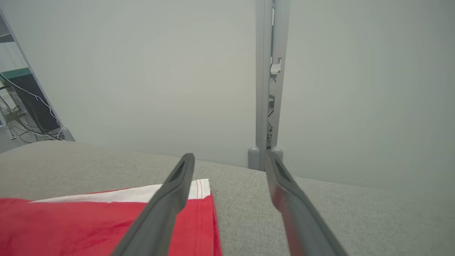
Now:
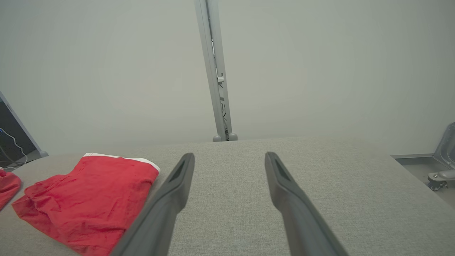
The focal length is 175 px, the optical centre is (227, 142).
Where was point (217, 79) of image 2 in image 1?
[270, 70]
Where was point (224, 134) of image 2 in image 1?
[265, 146]
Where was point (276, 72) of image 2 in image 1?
[373, 65]
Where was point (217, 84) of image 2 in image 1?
[269, 76]
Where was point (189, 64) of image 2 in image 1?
[233, 41]
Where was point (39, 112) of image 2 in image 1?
[62, 87]
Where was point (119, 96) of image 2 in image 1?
[140, 78]
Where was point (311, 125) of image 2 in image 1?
[409, 160]
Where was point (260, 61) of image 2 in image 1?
[349, 44]
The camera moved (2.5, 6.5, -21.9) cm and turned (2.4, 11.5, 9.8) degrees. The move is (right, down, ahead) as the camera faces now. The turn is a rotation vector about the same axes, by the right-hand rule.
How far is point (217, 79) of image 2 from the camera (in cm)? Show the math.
Same point in image 1: (270, 70)
Lens distortion: small
Corrected for the turn = (270, 70) rotated by (-2.4, -11.5, -9.8) degrees = (222, 77)
Parallax in x = 222 − 217 = 5 px, too small to triangulate
Estimated depth ≈ 68.9 cm
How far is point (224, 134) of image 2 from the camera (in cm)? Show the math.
Same point in image 1: (265, 146)
Lens distortion: small
Corrected for the turn = (265, 146) rotated by (-2.4, -11.5, -9.8) degrees = (230, 150)
Parallax in y = 150 − 134 = 16 px
Pixels from centre = 150 − 142 = 8 px
Depth = (focal length × move down − pixels from centre × move ahead) ÷ parallax = (175 × 6.5 − 8 × (-21.9)) ÷ 16 = (1137.5 − (-175.2)) ÷ 16 = 1312.7 ÷ 16 = 82.0 cm
